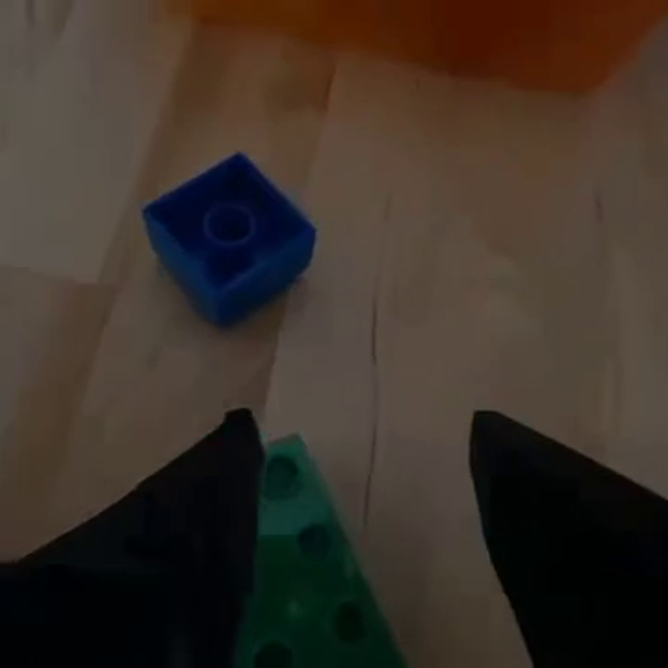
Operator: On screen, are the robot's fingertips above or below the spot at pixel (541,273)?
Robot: The robot's fingertips appear below the spot at pixel (541,273) in the frame.
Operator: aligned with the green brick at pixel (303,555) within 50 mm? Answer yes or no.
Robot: yes
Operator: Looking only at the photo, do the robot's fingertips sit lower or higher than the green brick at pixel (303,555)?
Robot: The robot's fingertips are higher in the photo.
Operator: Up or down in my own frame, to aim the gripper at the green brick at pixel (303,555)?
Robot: In gripper coordinates, the vertical direction toward the green brick at pixel (303,555) is down.
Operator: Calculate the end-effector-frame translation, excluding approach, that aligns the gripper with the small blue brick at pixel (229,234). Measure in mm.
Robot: The move is 33 mm left and 27 mm up.
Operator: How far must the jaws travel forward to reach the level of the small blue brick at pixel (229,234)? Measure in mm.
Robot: That'd be 62 mm.
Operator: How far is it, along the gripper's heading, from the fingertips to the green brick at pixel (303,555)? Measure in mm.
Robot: The green brick at pixel (303,555): 10 mm.
